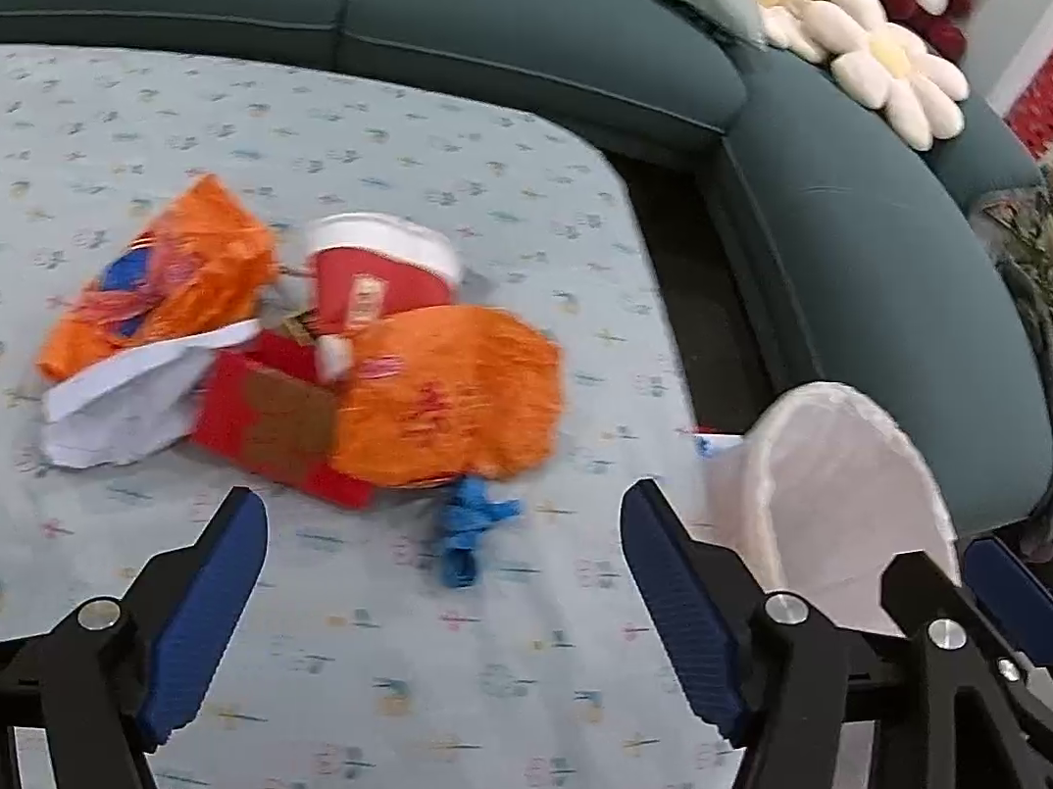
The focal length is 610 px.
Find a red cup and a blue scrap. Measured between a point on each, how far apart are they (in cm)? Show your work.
Red cup: pixel (379, 274), depth ≈ 29.2 cm
Blue scrap: pixel (473, 531), depth ≈ 27.2 cm
Difference in the image plane ≈ 12.9 cm
Depth difference = 29.2 − 27.2 = 2.0 cm
Distance = √(difference in the image plane² + depth difference²) = √(12.9² + 2.0²) = 13.1 cm
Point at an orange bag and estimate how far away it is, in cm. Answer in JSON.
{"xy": [448, 399], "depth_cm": 27.2}
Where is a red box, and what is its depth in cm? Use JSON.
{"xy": [267, 423], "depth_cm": 26.3}
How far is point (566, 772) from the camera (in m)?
0.224
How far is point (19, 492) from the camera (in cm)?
23.2
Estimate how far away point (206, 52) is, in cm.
79.3
